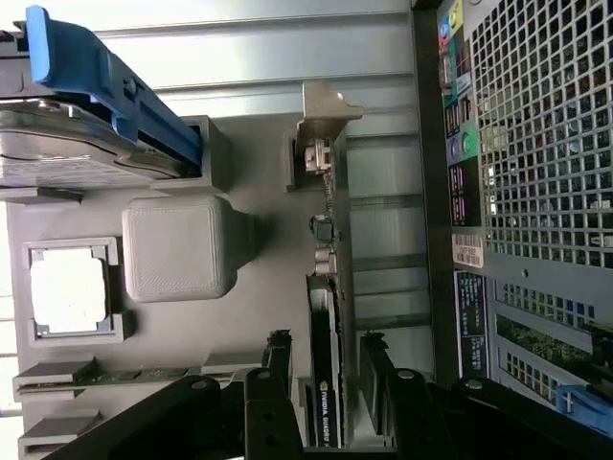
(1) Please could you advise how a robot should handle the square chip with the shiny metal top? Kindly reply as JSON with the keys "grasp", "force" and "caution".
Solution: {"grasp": "hold it by two opposite edges", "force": "gentle", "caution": "avoid touching the contacts underneath and guard against static"}
(2) What distance is the gpu near 326,287 from the camera at? Answer in centimetres. Format: JSON
Solution: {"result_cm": 17.1}
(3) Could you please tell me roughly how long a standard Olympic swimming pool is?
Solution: 50 metres
(4) Give an estimate of the distance between the gpu near 326,287 and the spot at pixel 521,167. Answer in centimetres. Format: JSON
Solution: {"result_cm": 9.9}
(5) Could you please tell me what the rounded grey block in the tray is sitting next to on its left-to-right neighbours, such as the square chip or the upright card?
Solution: The rounded grey block sits in the tray between the square metal-topped chip and the upright card.
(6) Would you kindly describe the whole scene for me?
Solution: A black two-fingered gripper reaches over a grey tray that holds computer parts, including an upright card, a square chip and a drive in a holder with a blue part. The tray rests on a ridged metal surface. To the right is a metal computer case with a perforated grille and colourful labels.
